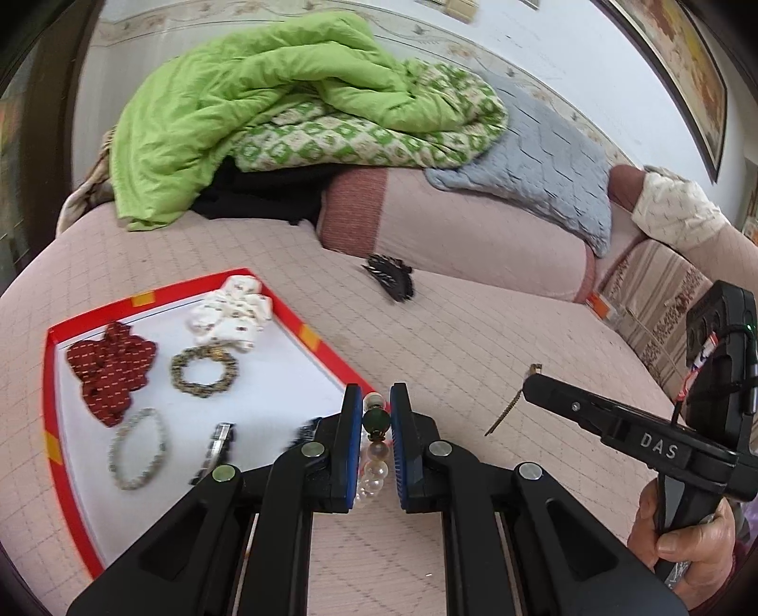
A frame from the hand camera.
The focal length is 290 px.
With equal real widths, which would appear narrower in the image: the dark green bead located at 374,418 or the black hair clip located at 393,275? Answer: the black hair clip
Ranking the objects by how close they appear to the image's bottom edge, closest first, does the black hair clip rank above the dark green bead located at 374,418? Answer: no
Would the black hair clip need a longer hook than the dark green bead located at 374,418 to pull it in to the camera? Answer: yes
